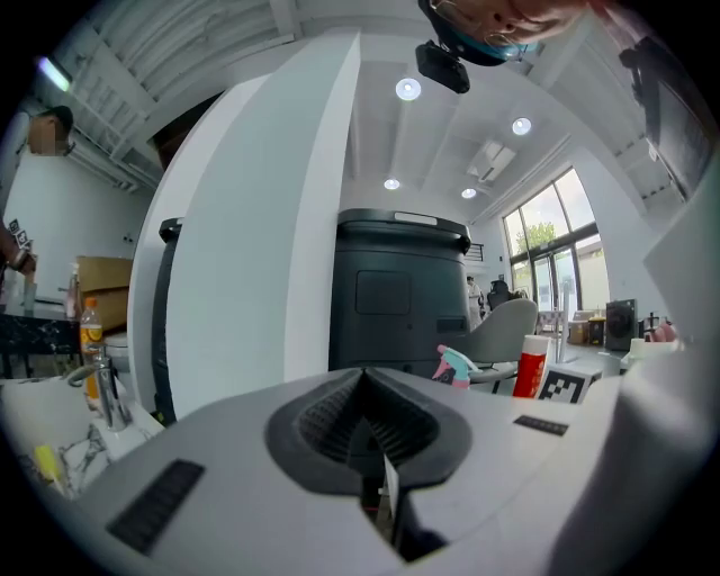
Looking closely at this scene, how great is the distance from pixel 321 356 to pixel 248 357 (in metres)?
0.176

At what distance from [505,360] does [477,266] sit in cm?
623.8

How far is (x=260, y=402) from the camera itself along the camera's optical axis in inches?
2.40

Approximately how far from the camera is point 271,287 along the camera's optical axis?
162 millimetres

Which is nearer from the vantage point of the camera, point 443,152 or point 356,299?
point 356,299

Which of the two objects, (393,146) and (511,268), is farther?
(511,268)

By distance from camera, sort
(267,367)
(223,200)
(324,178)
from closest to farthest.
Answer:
(267,367)
(223,200)
(324,178)

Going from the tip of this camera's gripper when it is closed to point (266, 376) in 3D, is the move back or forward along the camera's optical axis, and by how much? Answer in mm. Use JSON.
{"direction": "forward", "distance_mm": 40}

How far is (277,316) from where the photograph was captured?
6.24 inches

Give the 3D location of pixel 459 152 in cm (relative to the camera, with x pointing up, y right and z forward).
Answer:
(382.3, 281.6, 364.2)

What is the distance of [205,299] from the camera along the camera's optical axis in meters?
0.161

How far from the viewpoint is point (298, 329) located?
0.195 m

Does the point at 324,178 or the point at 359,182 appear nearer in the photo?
the point at 324,178

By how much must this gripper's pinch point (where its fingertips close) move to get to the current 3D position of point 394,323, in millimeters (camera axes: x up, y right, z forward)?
(-44, 85, 337)

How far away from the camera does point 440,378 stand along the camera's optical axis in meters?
0.437

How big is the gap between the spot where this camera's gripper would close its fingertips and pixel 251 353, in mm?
129

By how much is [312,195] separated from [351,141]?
543.8 centimetres

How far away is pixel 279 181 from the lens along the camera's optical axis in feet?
0.590

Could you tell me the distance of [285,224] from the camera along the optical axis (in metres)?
0.172

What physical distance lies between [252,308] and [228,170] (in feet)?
0.718

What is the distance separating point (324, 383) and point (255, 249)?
15.8cm

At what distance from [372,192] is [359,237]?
567.6 cm

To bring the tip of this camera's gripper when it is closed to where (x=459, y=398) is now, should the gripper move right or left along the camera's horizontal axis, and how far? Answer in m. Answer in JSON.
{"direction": "right", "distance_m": 0.037}

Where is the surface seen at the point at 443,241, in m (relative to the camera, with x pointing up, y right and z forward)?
(0.147, 0.267, 0.500)

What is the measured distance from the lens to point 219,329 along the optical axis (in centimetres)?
15.6

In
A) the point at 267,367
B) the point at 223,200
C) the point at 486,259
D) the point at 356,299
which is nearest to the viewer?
the point at 267,367

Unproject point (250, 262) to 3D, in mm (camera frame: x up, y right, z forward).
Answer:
(27, -120, 166)
